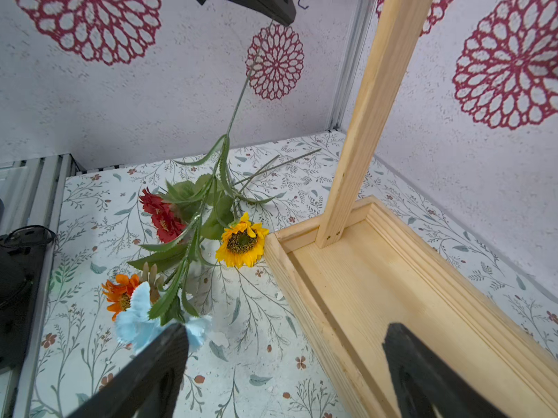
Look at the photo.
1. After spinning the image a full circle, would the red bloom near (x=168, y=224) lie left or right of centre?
Left.
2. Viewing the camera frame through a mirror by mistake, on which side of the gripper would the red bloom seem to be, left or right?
Right.
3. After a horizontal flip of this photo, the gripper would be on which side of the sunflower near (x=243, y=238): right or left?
Left.
